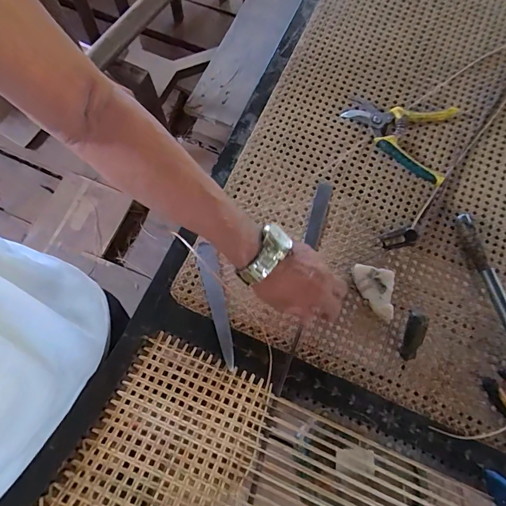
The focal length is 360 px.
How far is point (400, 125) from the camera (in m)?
0.581
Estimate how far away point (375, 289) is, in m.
0.504
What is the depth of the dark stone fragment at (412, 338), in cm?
47.0
